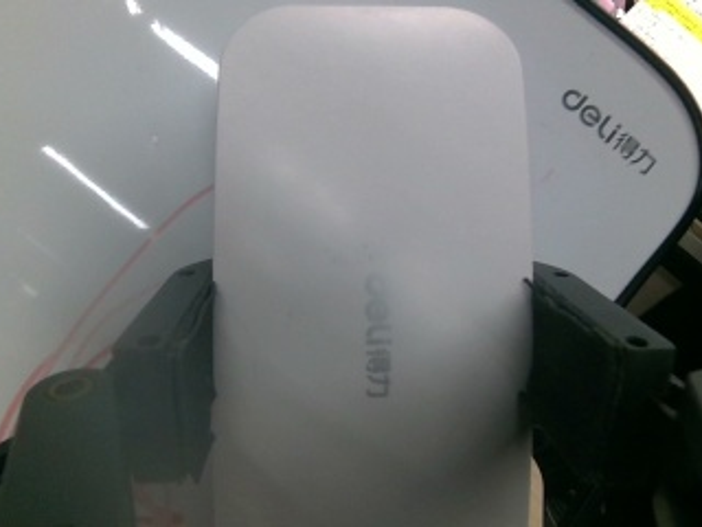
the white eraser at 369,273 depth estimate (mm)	86
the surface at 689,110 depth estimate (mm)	128
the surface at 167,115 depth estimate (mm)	124
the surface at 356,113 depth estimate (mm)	89
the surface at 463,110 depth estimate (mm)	92
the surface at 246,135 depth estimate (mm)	88
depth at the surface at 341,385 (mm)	86
